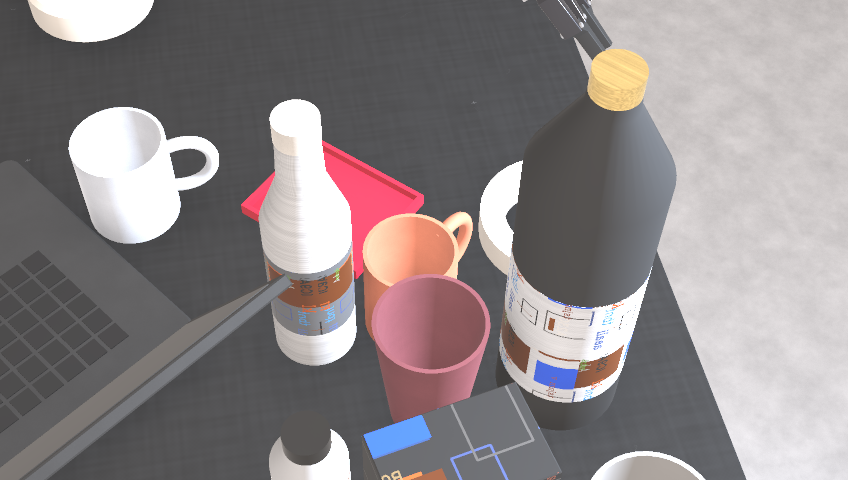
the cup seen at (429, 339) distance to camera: 0.82 m
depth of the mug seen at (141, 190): 0.88 m
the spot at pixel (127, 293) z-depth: 0.88 m
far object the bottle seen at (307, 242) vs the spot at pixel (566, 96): The spot at pixel (566, 96)
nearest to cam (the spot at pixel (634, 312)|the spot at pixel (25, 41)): The spot at pixel (634, 312)
